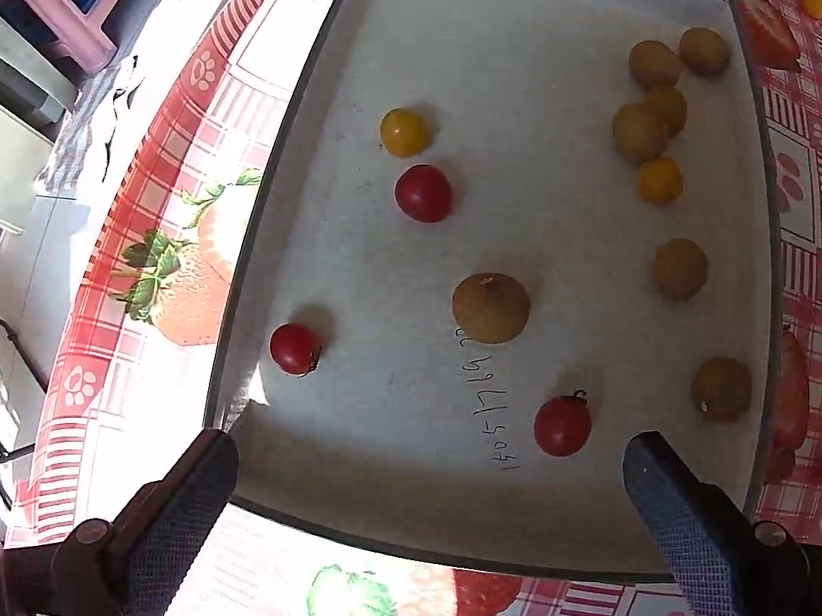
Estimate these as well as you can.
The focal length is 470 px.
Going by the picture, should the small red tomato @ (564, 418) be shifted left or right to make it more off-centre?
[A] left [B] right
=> [B]
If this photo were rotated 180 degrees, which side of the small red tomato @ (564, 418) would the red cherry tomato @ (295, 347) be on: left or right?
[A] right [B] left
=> [A]
